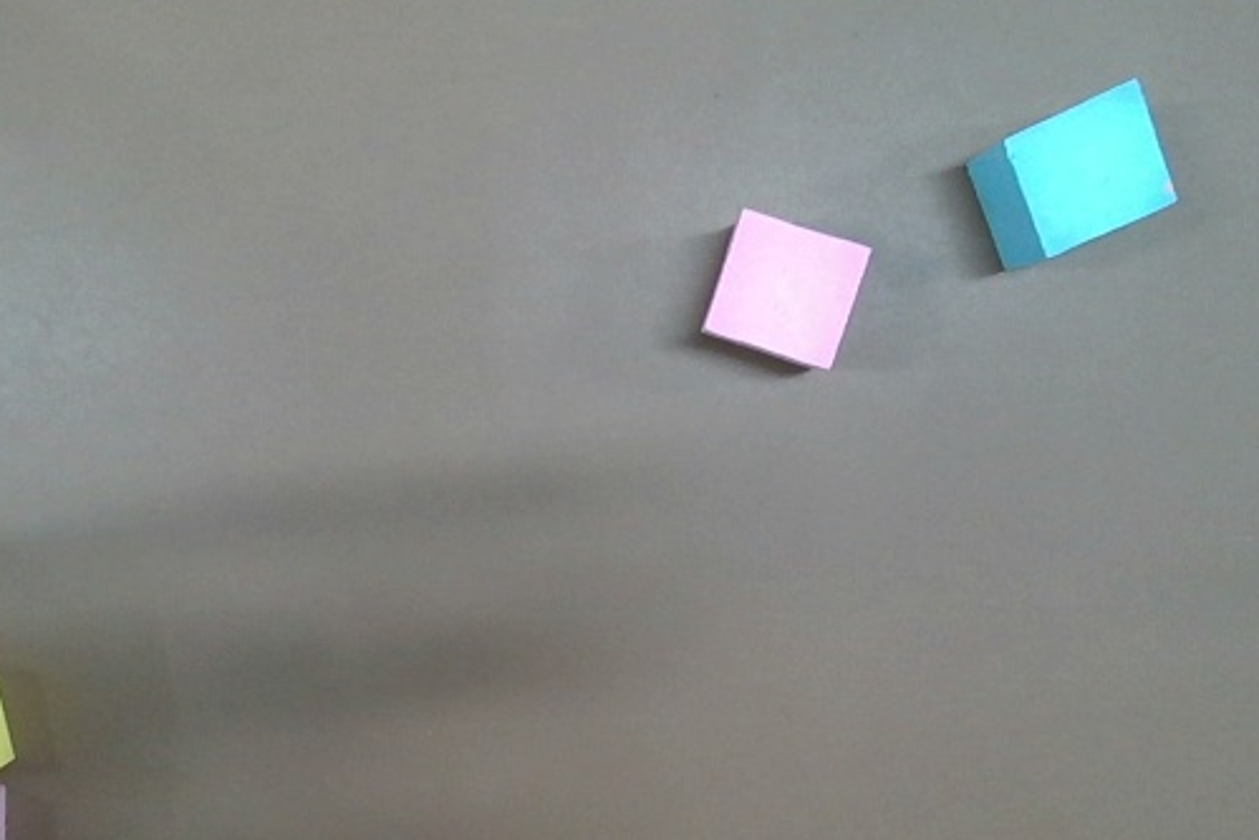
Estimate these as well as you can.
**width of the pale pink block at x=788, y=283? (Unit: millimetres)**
I'd put it at 62 mm.

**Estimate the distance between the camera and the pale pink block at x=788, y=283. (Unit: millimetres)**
453 mm.

